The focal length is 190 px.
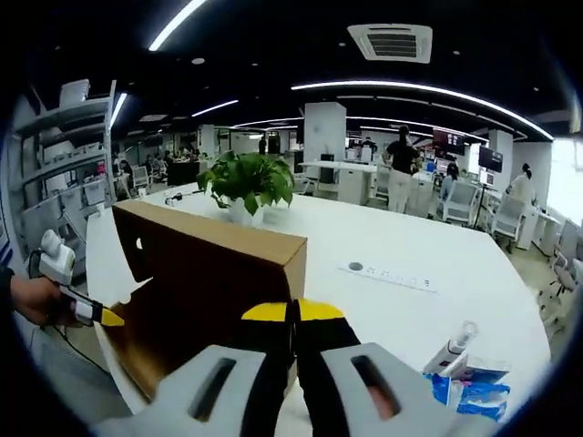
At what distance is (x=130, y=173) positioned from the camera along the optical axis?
12.070ft

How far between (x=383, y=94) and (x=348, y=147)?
6.508 ft

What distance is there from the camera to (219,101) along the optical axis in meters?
4.342

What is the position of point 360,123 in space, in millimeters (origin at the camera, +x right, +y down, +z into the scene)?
(2039, -2771, 5057)

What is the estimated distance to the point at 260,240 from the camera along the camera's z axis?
11.4cm

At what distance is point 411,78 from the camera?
2351 mm

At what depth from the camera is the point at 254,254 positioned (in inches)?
3.88

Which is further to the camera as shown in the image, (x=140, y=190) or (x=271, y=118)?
(x=271, y=118)

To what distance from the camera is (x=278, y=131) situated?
5265mm

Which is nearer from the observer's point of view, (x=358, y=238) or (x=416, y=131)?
(x=358, y=238)

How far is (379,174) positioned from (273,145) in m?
3.330

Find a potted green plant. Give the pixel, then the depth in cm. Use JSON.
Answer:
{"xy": [248, 182], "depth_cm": 62.4}

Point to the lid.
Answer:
(209,273)

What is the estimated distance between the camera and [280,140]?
5.302 metres

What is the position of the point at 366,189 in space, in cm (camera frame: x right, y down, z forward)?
(130.6, -45.0, 319.2)

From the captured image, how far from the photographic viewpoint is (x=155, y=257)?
23.9 centimetres

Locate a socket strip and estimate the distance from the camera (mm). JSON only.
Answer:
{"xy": [387, 273], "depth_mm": 454}

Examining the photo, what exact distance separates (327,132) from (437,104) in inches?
128.36

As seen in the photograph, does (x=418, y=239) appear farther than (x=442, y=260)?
Yes

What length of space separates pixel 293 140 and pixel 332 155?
1.240m
